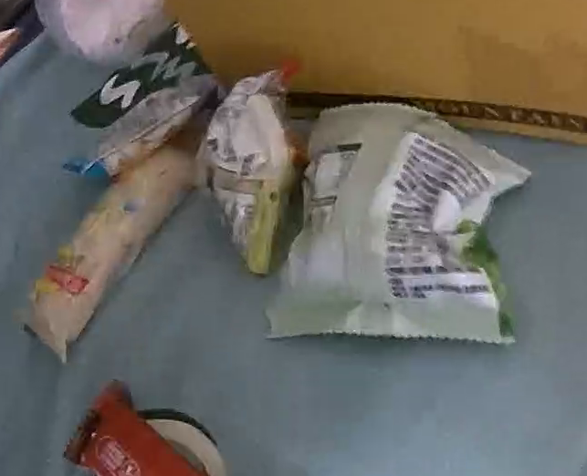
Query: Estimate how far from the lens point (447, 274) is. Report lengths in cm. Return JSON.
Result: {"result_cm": 15.4}
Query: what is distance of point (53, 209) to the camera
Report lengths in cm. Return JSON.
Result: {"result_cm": 29.2}
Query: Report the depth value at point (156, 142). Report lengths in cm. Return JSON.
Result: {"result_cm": 24.3}
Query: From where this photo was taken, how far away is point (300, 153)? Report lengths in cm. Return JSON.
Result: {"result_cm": 20.5}
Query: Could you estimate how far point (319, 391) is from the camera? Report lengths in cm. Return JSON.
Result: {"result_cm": 18.1}
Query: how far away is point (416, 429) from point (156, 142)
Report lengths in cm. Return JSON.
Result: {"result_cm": 16.3}
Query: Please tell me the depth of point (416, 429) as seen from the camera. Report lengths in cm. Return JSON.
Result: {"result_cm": 16.2}
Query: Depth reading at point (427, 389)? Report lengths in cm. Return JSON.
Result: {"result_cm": 16.7}
